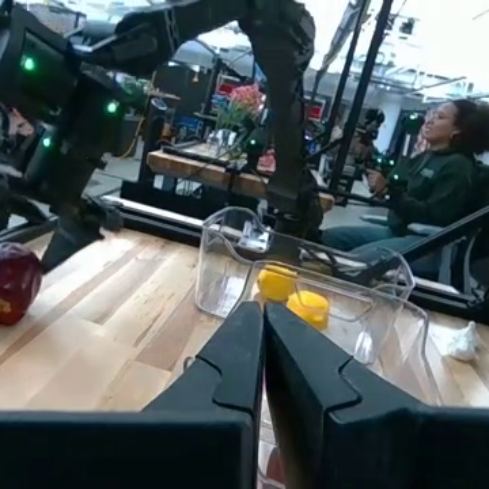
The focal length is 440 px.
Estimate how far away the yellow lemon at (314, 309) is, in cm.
53.4
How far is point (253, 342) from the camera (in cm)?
8.1
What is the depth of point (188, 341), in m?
0.476
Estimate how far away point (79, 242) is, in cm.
46.4
